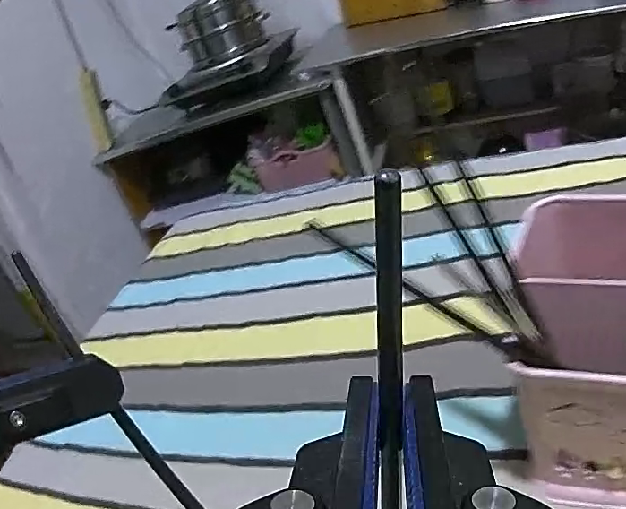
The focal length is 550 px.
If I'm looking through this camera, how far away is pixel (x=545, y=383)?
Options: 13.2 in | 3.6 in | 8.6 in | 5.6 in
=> 8.6 in
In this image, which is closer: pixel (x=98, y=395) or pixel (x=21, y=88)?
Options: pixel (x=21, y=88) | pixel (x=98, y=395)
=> pixel (x=98, y=395)
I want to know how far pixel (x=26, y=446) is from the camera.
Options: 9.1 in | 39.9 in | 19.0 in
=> 19.0 in
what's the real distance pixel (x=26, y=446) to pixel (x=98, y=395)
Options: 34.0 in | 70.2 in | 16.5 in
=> 16.5 in
